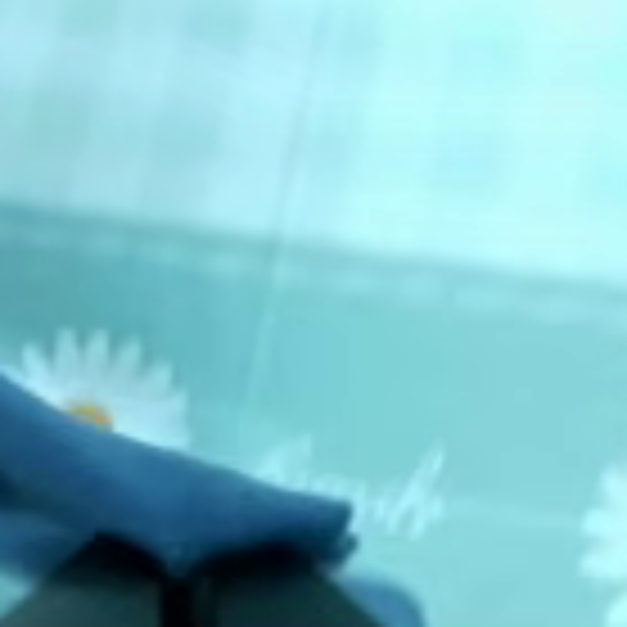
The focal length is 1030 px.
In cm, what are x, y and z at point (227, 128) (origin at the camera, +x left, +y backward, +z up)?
(4.9, -59.8, 10.7)

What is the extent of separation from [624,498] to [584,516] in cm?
2.1

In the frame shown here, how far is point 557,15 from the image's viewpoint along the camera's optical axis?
0.60 meters

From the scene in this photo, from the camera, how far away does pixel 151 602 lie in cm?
13.8

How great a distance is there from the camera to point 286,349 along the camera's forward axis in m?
0.55

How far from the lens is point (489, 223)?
0.57 meters

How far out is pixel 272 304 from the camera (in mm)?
563

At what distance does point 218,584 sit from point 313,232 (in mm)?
432

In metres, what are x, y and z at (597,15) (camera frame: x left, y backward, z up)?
(-0.156, -0.601, 0.165)

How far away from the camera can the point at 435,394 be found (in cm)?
54.0

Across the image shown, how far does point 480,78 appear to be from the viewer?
1.947 feet

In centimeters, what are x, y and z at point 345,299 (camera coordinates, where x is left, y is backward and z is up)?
(-1.7, -56.1, 0.7)

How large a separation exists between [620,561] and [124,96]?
367 mm

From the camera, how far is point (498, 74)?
0.59 meters

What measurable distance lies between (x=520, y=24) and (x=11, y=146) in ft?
0.99

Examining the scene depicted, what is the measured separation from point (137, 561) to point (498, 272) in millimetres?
430

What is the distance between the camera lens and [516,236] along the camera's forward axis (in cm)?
56.5

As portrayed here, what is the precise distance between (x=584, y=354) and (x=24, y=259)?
1.008ft
